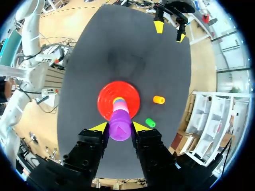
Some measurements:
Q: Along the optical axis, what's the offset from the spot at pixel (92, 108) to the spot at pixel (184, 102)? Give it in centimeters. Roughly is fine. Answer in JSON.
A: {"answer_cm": 5}
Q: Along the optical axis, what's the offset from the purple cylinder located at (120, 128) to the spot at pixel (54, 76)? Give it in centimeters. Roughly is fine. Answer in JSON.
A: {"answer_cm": 34}
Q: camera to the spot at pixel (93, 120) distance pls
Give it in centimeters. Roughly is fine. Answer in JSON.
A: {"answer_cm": 34}
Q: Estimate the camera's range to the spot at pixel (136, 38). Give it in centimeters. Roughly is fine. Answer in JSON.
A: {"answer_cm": 34}
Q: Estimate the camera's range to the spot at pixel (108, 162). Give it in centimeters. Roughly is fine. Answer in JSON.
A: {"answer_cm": 36}
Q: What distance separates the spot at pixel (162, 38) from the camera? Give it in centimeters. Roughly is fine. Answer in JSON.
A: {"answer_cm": 35}
